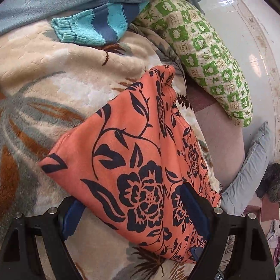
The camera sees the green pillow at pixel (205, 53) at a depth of 0.248 metres.
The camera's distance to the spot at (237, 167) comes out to 0.527 metres.
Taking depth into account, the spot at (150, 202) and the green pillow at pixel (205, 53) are 0.342 metres apart.
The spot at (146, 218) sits 0.117 metres from the camera.
